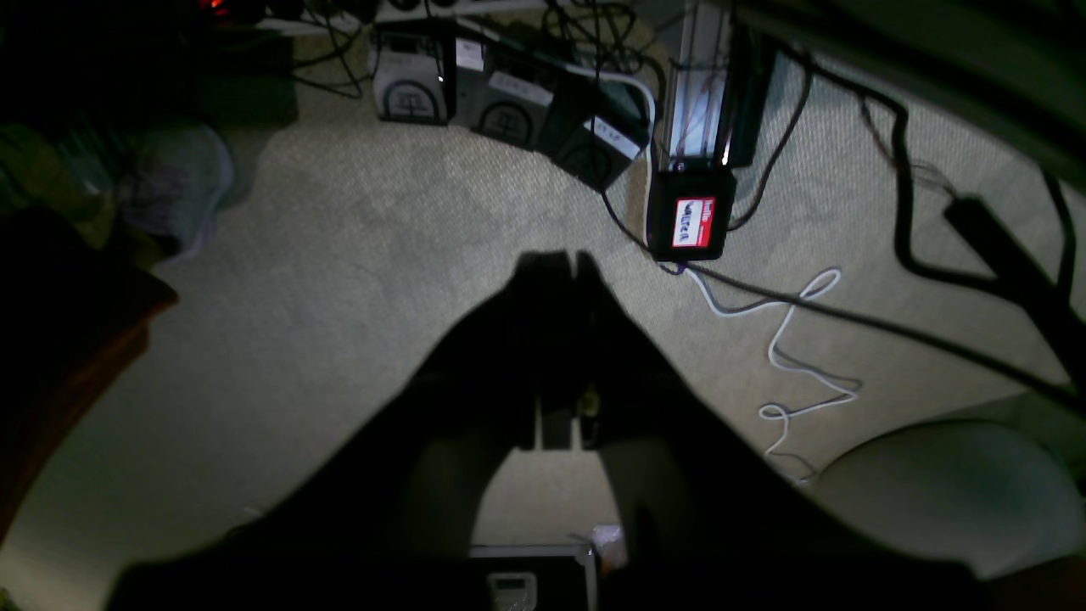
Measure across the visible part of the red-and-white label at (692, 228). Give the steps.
Actual size ≈ 6.8 cm
Edge pixels: (690, 247), (696, 198)
Apparent size = √((696 − 690)² + (247 − 198)²) = 49 px
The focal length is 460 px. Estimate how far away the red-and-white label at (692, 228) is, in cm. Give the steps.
Depth = focal length × actual size / apparent size = 460 × 6.8 / 49 = 63.8 cm
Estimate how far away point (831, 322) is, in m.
0.81
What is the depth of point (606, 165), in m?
0.61
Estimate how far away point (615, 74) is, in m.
0.55
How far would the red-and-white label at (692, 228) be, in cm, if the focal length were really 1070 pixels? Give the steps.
Depth = focal length × actual size / apparent size = 1070 × 6.8 / 49 = 148.5 cm
